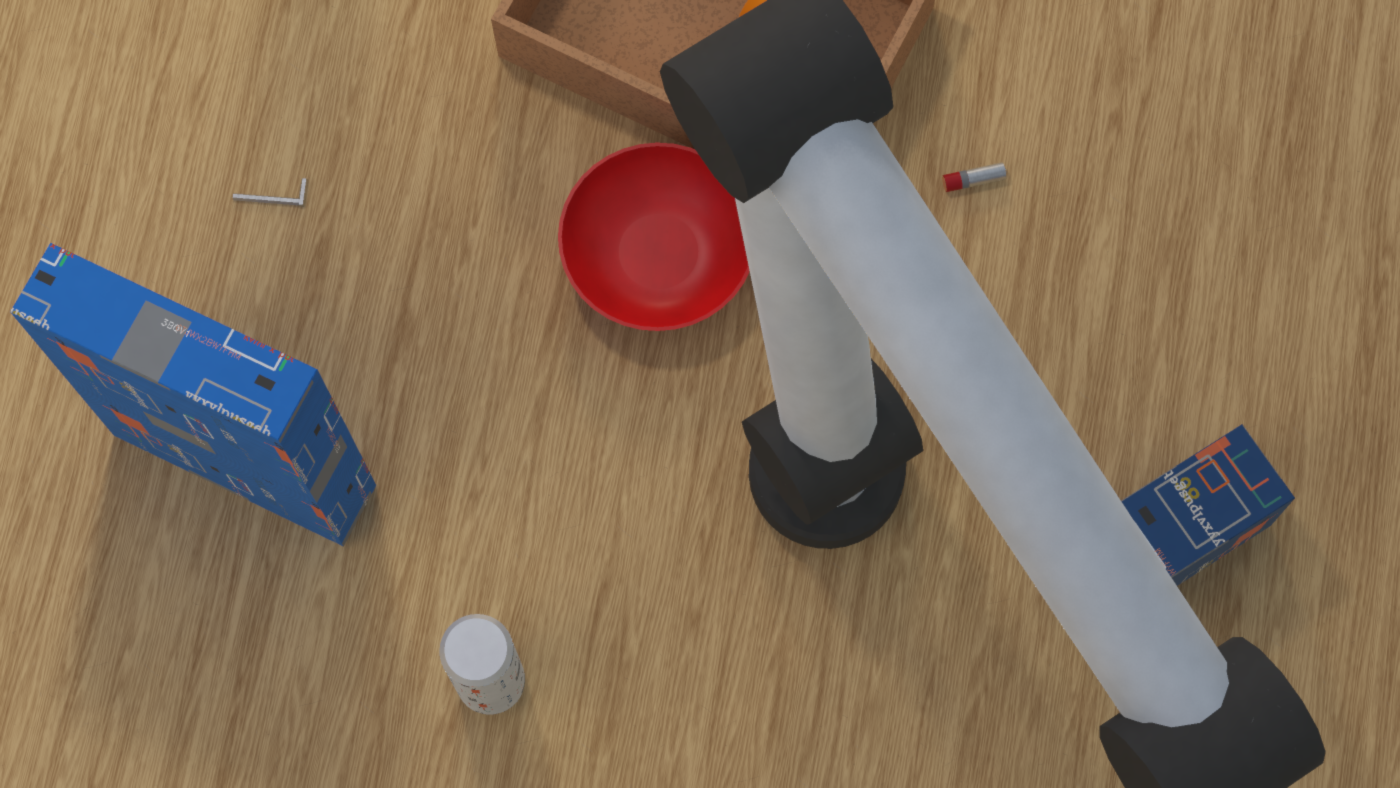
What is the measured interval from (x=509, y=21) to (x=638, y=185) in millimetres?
166

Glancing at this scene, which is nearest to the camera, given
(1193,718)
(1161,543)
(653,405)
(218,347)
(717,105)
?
(717,105)

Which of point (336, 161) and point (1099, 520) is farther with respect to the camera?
point (336, 161)

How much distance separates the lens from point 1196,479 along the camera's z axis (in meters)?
1.981

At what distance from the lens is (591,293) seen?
2095 mm

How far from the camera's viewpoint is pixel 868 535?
2055mm

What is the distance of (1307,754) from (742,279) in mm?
666

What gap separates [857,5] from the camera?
7.172ft

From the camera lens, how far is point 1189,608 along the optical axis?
159.1cm

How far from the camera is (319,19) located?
218.9cm

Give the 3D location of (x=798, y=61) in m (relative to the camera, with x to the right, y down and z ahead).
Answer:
(0.055, -0.186, 1.487)

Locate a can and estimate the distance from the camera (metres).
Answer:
[482,663], 1.905 metres

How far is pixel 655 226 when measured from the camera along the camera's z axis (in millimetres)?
2133

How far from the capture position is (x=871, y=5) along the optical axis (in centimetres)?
218.6

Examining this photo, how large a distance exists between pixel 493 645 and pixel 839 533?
29.3cm

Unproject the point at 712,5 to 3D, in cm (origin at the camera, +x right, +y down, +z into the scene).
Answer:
(1.0, -32.0, 218.7)

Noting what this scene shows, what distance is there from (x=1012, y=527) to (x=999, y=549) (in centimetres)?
50.4

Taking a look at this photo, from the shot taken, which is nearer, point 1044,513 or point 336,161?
point 1044,513

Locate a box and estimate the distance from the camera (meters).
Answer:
(198,393), 1.767 meters
